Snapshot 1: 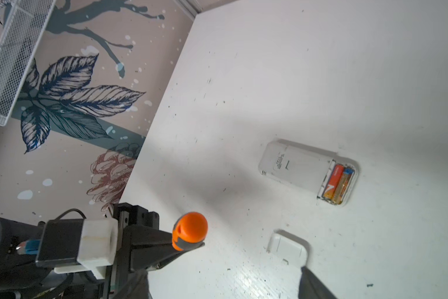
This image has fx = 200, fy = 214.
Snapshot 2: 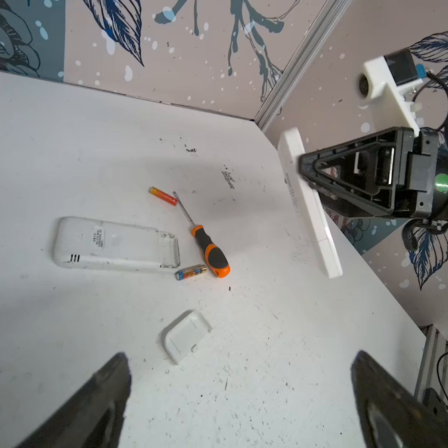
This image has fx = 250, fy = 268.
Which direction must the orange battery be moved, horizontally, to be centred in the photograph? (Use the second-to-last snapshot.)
left
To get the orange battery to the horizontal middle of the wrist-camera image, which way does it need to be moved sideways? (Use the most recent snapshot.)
right
